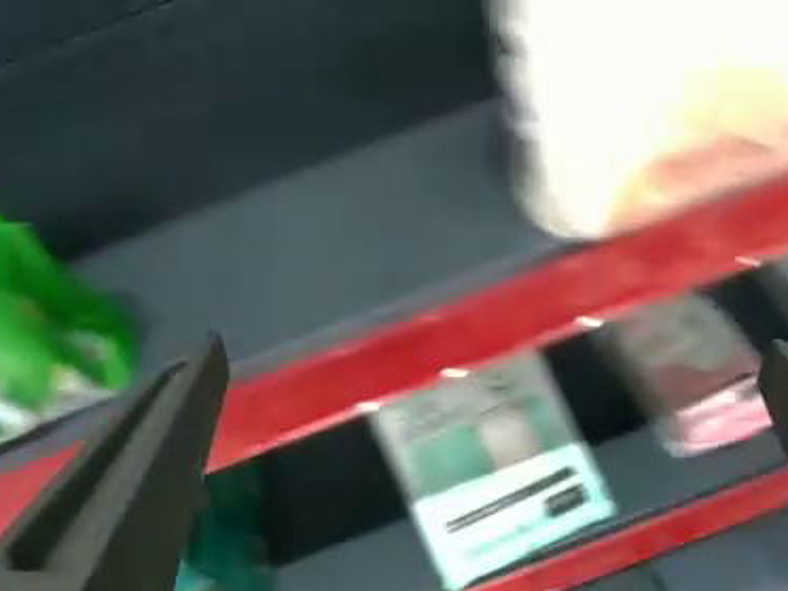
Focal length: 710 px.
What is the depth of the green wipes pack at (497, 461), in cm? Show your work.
True size ≈ 16.9 cm
Edges: (408, 503), (573, 426)
Size in the image = √((573 - 408)² + (503 - 426)²) = 182 px
Distance = focal length · true size / size in the image = 710 · 16.9 / 182 = 65.9 cm
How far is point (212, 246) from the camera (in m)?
0.41
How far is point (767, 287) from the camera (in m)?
0.77
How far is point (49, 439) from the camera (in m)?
0.34
